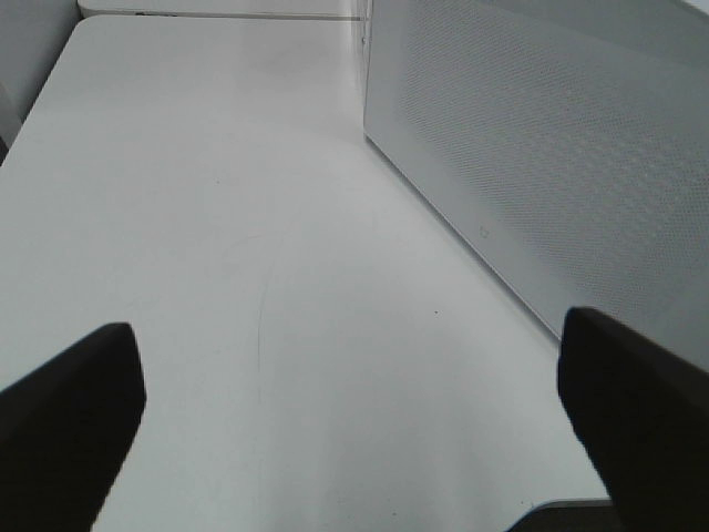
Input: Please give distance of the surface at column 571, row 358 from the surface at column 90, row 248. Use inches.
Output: Around 16.4 inches.
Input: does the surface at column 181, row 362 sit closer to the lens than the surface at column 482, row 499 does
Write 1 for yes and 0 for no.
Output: 0
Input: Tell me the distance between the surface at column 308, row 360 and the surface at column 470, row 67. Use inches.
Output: Roughly 9.1 inches in a straight line.
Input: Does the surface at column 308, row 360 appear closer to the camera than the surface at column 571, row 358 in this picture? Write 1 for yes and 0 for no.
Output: 0
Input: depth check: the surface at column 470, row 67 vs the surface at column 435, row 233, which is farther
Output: The surface at column 435, row 233 is the farther one.
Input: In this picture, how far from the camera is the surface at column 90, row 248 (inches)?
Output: 17.5 inches, roughly.
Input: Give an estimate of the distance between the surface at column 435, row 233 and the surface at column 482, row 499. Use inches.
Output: Close to 8.3 inches.
